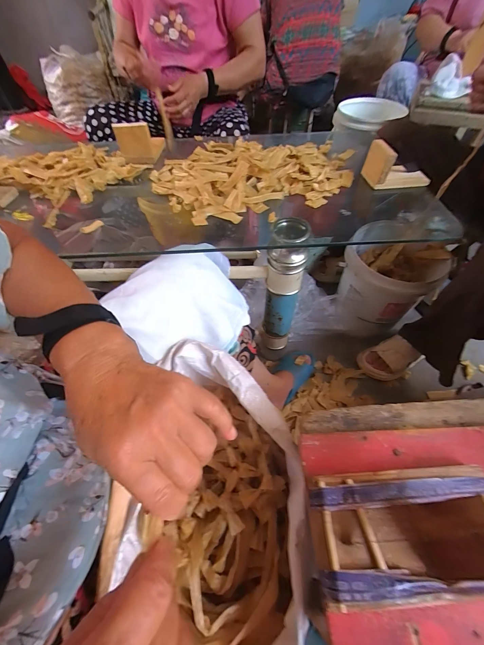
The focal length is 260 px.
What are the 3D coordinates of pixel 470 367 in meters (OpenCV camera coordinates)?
(0.652, 0.129, 0.749)

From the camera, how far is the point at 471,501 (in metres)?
0.177

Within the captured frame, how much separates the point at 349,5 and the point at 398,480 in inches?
107.06

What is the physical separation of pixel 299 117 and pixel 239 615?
6.470 feet

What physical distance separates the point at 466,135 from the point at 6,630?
1.625 meters

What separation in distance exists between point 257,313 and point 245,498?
0.566m

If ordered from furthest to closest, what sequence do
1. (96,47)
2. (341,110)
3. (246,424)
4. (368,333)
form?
(96,47), (341,110), (368,333), (246,424)

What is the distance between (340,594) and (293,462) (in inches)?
5.76

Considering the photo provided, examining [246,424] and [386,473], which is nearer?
[386,473]

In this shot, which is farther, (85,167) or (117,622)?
(85,167)

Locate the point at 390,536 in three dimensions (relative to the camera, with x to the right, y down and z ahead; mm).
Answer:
(123, 177, 217)

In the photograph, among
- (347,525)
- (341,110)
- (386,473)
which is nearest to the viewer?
(347,525)

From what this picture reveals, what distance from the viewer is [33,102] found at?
174.6cm

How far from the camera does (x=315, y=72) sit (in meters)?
1.285

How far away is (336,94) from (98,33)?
136.0 centimetres

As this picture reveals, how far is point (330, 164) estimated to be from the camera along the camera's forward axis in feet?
1.878

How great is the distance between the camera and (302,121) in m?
1.549

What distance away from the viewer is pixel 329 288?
3.276 ft

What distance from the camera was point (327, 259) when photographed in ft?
3.157

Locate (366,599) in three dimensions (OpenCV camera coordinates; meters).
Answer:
(0.091, 0.202, 0.191)

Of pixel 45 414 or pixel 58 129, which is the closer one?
pixel 45 414

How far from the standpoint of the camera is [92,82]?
136.2cm

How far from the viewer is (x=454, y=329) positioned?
581 millimetres
